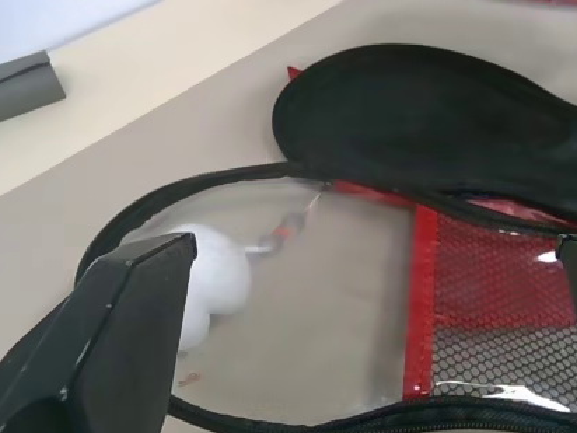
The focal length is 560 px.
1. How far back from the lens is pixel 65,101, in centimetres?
54.0 centimetres.
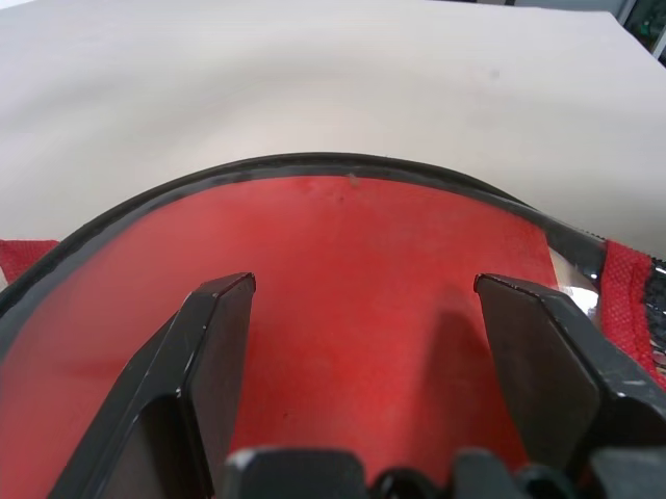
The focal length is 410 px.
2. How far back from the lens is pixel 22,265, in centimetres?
15.0 centimetres.
